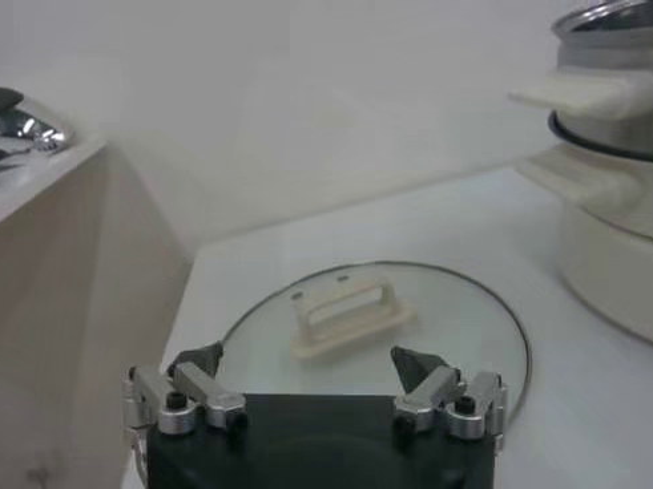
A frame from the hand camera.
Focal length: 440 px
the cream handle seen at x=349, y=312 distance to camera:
39.0 cm
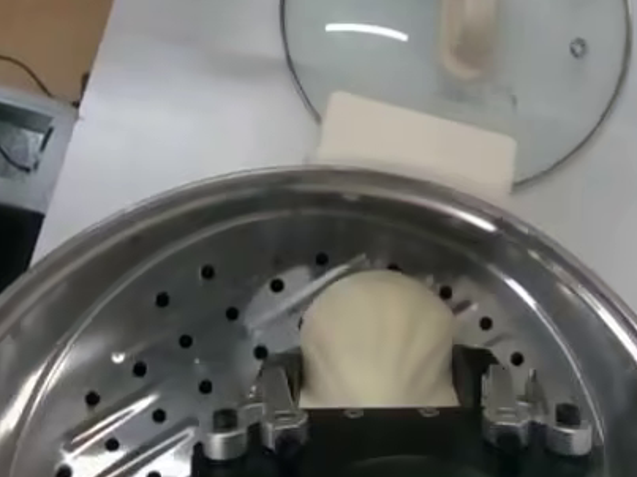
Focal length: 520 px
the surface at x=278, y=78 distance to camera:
41.3 cm
